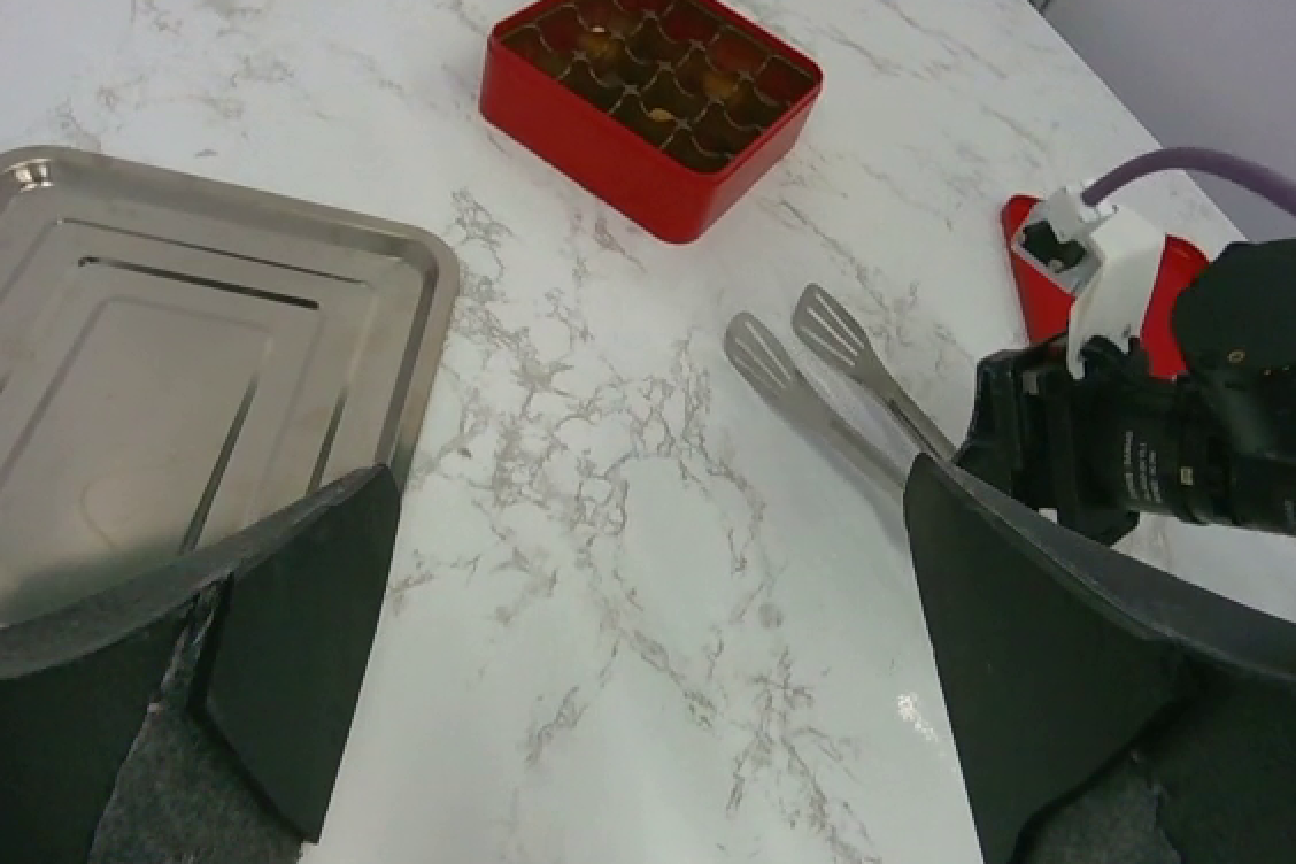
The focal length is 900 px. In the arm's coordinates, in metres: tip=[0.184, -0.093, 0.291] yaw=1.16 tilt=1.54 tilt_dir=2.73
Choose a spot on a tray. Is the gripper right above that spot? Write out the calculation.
Tray: pixel (118, 348)
Going straight down, the gripper lands at: (480, 832)
Offset right in the image ≈ -0.206 m
Offset up in the image ≈ 0.207 m
Image right, in the arm's axes = (cos(yaw), sin(yaw)) = (cos(1.16), sin(1.16)) = (0.399, 0.917)
Image up, in the arm's axes = (-sin(yaw), cos(yaw)) = (-0.917, 0.399)
Move = offset right · image right + offset up · image up = -0.206 · (0.399, 0.917) + 0.207 · (-0.917, 0.399) = (-0.272, -0.106) m
New position = tip + move = (0.184, -0.093) + (-0.272, -0.106) = (-0.088, -0.199) m
Distance to move = √((-0.272)² + (-0.106)²) = 0.292 m
Lined up (within 0.02 m)? 0.292 ≥ 0.02, so no
